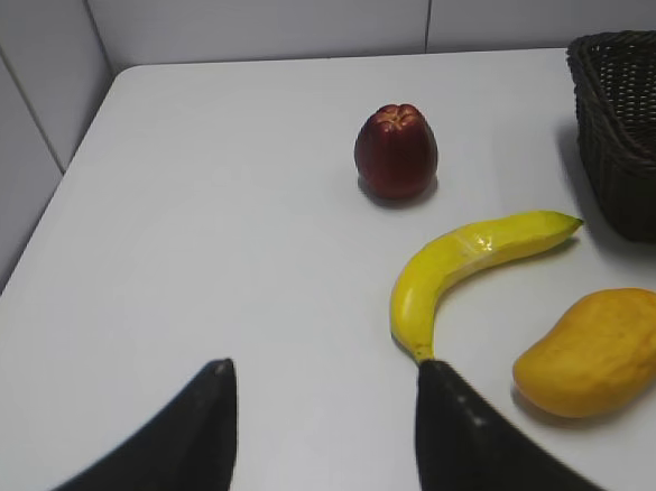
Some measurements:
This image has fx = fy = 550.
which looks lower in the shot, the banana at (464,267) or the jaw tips the jaw tips
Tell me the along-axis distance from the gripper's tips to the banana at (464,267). about 30 centimetres
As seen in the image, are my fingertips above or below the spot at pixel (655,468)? above
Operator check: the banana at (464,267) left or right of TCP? right
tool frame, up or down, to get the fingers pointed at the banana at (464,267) down
